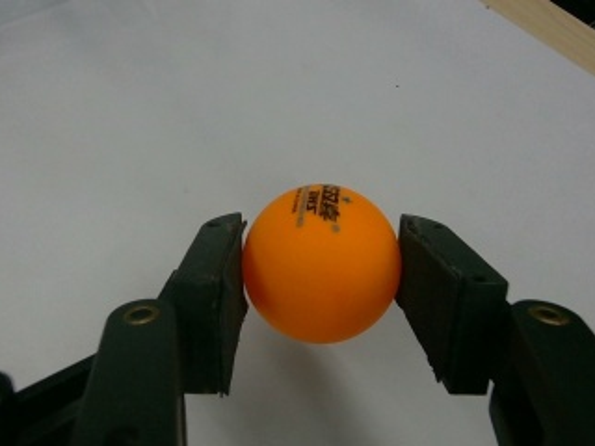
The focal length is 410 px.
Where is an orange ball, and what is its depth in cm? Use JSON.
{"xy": [322, 253], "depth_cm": 7.3}
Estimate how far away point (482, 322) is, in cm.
7.0
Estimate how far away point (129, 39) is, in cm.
19.9
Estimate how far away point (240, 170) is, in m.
0.17
